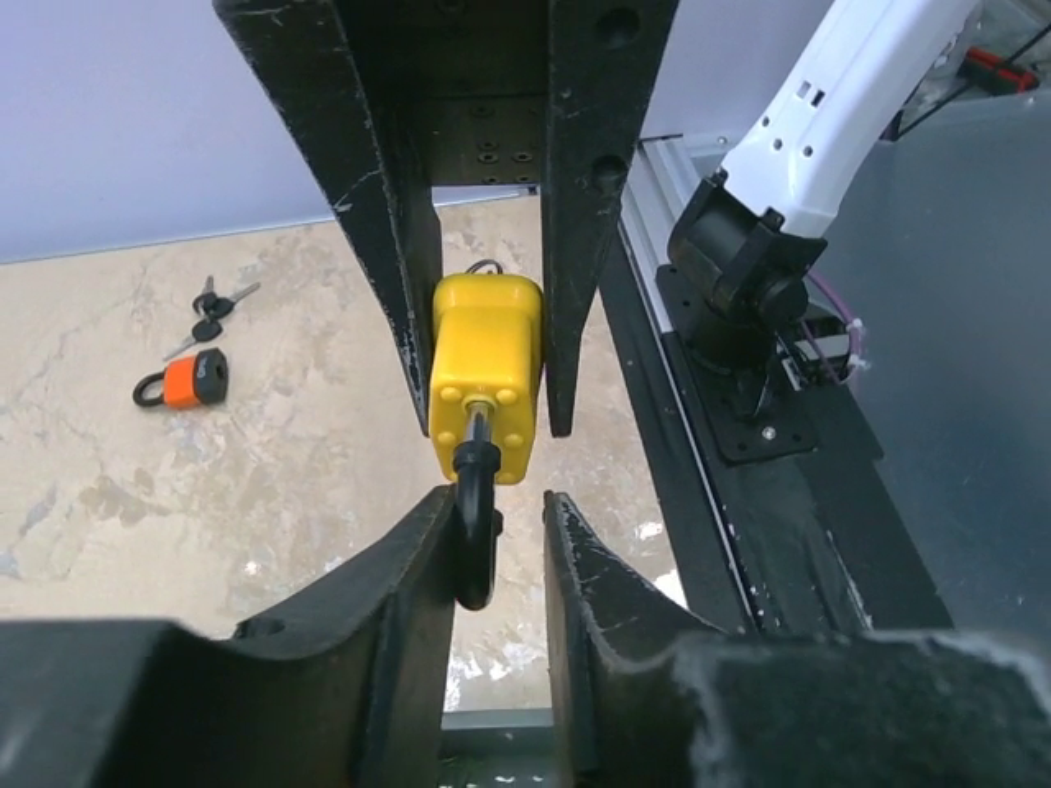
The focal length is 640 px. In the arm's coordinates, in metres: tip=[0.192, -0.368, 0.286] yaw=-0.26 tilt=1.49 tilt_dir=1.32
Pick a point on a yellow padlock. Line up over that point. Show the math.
Yellow padlock: at (486, 312)
Going straight down, the gripper lands at: (500, 504)
Offset right in the picture ~ -0.002 m
Offset up in the picture ~ 0.042 m
Picture right, in the arm's axes = (cos(yaw), sin(yaw)) = (cos(-0.26), sin(-0.26)) = (0.966, -0.257)
Picture up, in the arm's axes = (-sin(yaw), cos(yaw)) = (0.257, 0.966)
Move = offset right * picture right + offset up * picture up = -0.002 * (0.966, -0.257) + 0.042 * (0.257, 0.966) = (0.009, 0.041) m
Goal = tip + move = (0.192, -0.368) + (0.009, 0.041) = (0.201, -0.327) m
Distance to move = sqrt(0.009**2 + 0.041**2) = 0.042 m
Lined up before moving (within 0.02 m)? 0.042 >= 0.02, so no
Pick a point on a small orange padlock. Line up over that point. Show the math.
Small orange padlock: at (191, 381)
Going straight down, the gripper lands at: (500, 504)
Offset right in the picture ~ -0.280 m
Offset up in the picture ~ 0.241 m
Picture right, in the arm's axes = (cos(yaw), sin(yaw)) = (cos(-0.26), sin(-0.26)) = (0.966, -0.257)
Picture up, in the arm's axes = (-sin(yaw), cos(yaw)) = (0.257, 0.966)
Move = offset right * picture right + offset up * picture up = -0.280 * (0.966, -0.257) + 0.241 * (0.257, 0.966) = (-0.209, 0.305) m
Goal = tip + move = (0.192, -0.368) + (-0.209, 0.305) = (-0.017, -0.063) m
Distance to move = sqrt((-0.209)**2 + 0.305**2) = 0.370 m
Lined up before moving (within 0.02 m)? 0.370 >= 0.02, so no
